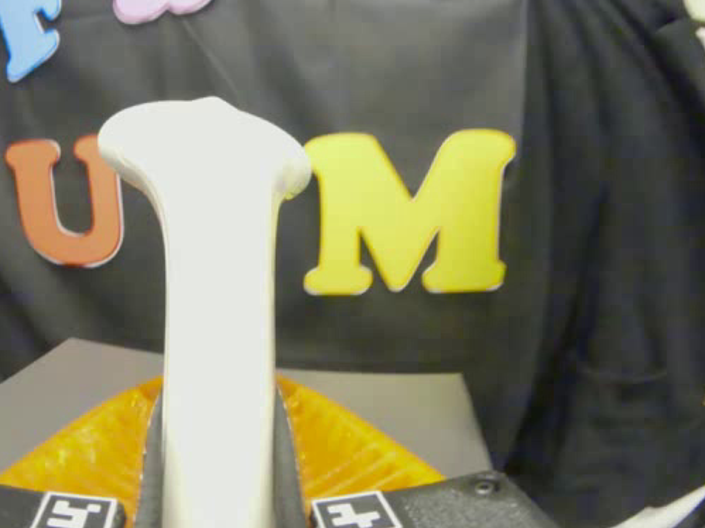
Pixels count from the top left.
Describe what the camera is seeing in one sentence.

A smooth white object with a flared, knobbed end stands upright in front of orange gripper fingers, with a grey surface and a black cloth backdrop carrying colorful letters behind it.

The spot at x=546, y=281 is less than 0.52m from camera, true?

Yes

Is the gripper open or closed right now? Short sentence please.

It looks closed around the white object.

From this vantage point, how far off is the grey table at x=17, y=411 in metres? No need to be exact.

0.36m

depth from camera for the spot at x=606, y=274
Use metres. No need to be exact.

0.31m

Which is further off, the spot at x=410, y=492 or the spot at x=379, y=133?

The spot at x=379, y=133

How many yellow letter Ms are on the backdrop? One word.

One

